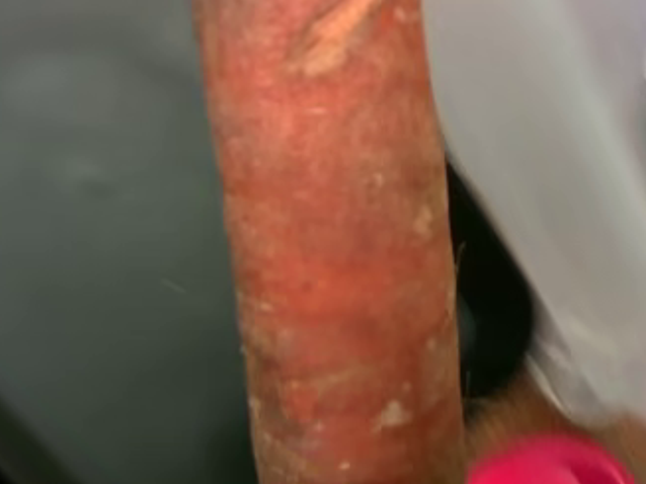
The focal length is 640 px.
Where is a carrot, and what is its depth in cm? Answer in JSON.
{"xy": [313, 38], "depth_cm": 6.6}
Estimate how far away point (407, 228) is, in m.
0.072
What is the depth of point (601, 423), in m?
0.279
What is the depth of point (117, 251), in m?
0.215
